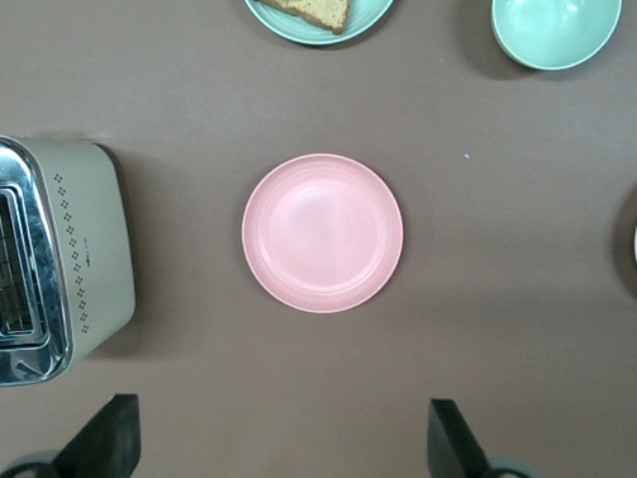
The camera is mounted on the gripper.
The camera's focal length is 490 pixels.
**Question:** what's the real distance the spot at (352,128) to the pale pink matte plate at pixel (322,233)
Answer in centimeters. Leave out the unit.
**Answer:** 13.6

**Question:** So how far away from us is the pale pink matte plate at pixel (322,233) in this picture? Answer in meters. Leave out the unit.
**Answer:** 0.626

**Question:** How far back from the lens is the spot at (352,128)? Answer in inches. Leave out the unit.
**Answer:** 23.8

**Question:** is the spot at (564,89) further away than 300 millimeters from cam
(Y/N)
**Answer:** Y

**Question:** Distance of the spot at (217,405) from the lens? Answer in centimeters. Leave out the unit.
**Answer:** 67.3

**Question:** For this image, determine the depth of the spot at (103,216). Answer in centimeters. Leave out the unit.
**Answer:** 57.0

